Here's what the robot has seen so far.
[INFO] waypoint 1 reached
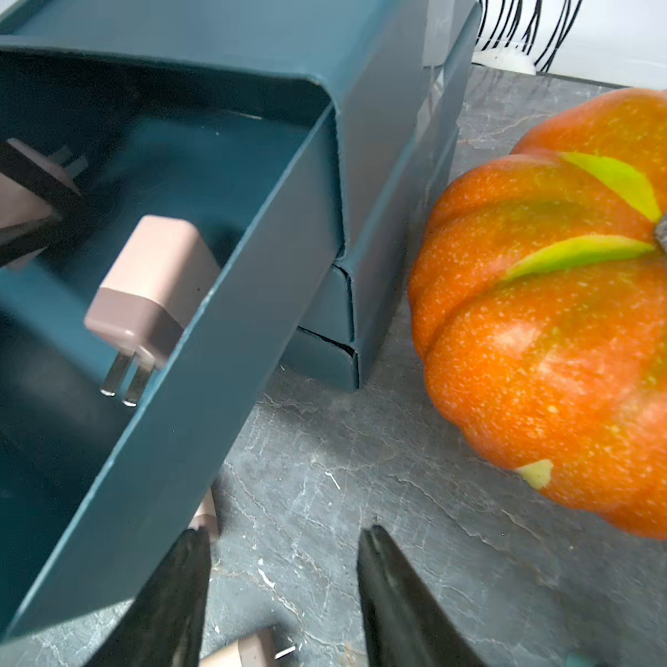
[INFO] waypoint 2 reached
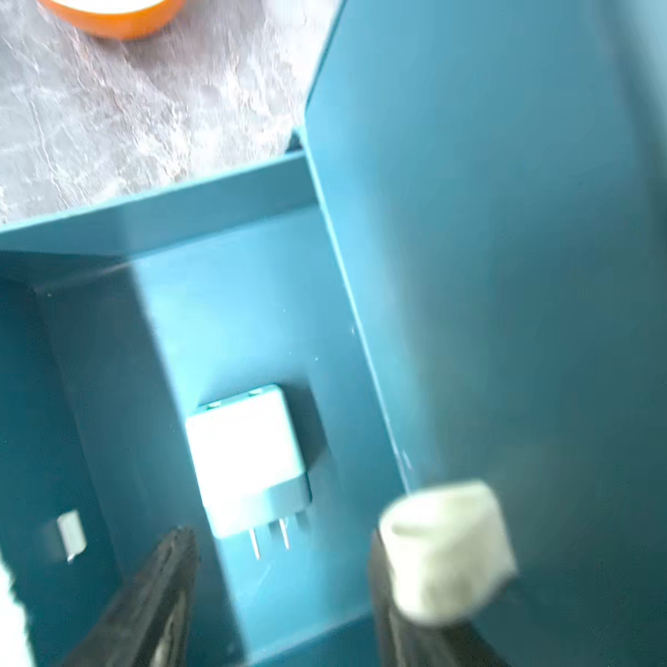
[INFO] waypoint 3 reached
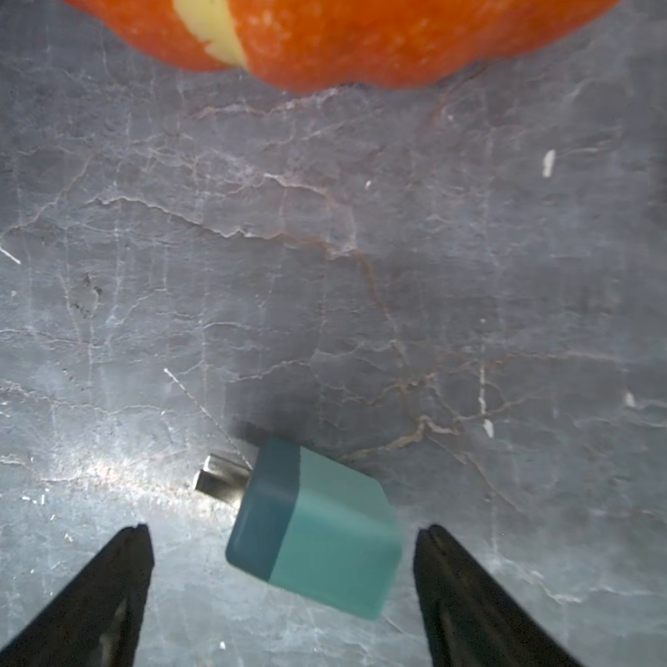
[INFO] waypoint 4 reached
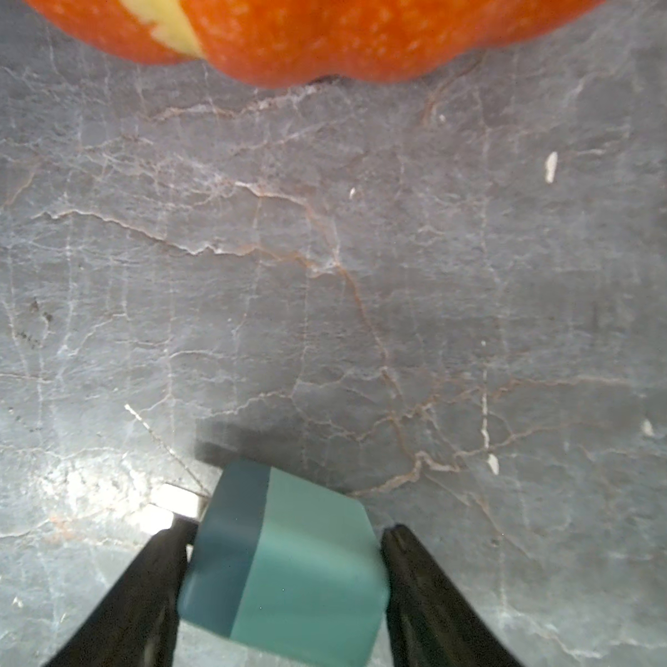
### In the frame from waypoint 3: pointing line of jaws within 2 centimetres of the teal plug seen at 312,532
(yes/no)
yes

